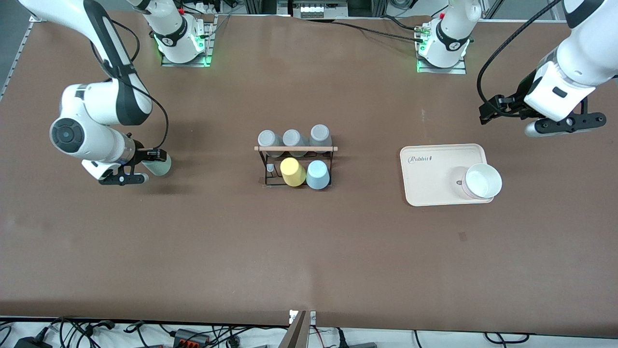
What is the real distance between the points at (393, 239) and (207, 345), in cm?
64.9
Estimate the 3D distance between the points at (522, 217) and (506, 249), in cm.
13.0
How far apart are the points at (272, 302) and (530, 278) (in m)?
0.825
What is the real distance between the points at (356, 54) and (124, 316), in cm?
123.3
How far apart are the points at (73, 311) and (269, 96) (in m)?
0.956
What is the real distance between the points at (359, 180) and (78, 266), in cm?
96.9
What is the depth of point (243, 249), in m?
1.034
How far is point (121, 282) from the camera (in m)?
1.003
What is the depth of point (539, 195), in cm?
109.5
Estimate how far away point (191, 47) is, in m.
1.242
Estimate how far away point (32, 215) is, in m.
1.072
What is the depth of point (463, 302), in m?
0.982
